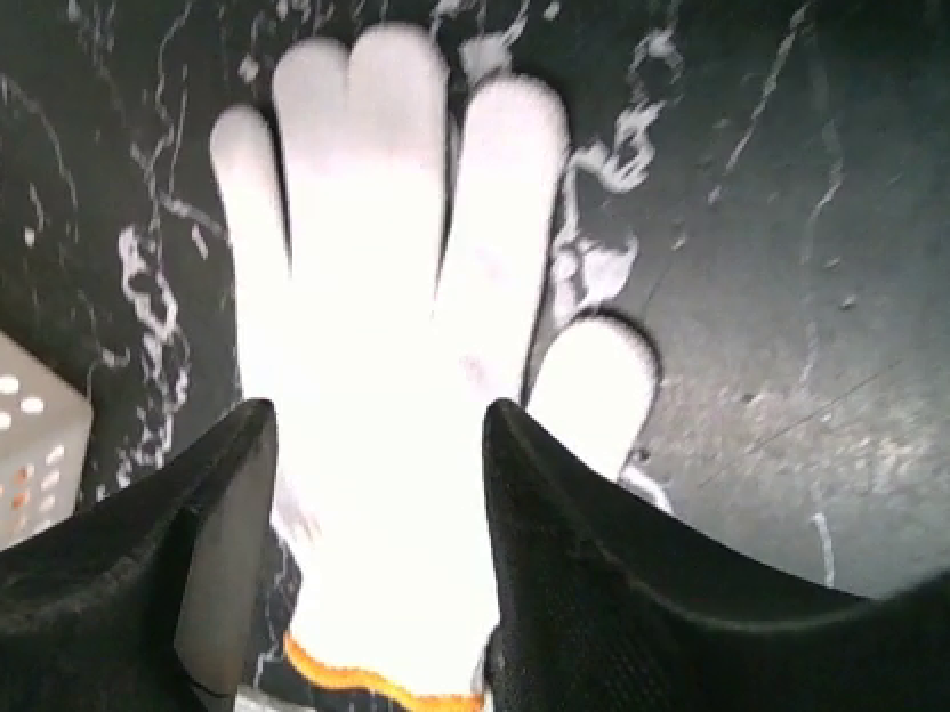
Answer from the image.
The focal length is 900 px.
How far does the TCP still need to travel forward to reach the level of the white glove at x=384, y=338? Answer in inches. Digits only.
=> 3.4
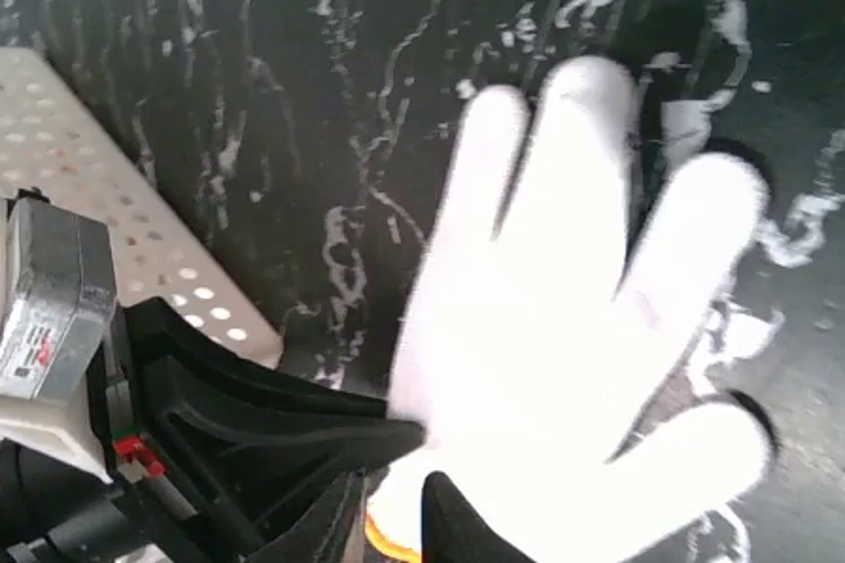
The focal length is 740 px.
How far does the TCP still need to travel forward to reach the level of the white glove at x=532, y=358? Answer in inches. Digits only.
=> 3.9
